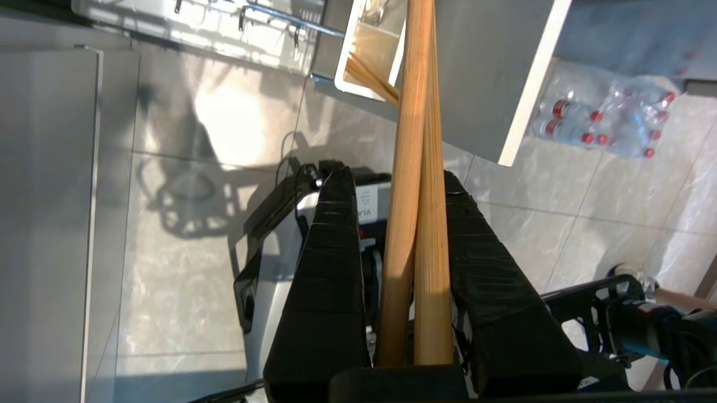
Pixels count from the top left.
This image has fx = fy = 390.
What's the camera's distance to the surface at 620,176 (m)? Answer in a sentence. From the viewpoint of this photo, the surface at 620,176 is 1.52m away.
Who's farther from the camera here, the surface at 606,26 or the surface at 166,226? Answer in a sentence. Between the surface at 606,26 and the surface at 166,226, the more distant from the lens is the surface at 166,226.
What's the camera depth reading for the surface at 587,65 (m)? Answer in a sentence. Relative to the camera, the surface at 587,65 sits at a depth of 1.12m.
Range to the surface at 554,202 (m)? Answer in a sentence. The surface at 554,202 sits 1.46m from the camera.
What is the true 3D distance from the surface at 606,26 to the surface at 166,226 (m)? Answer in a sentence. The 3D distance between the surface at 606,26 and the surface at 166,226 comes to 1.12m.
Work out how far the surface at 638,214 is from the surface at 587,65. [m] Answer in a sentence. The distance of the surface at 638,214 from the surface at 587,65 is about 0.89m.
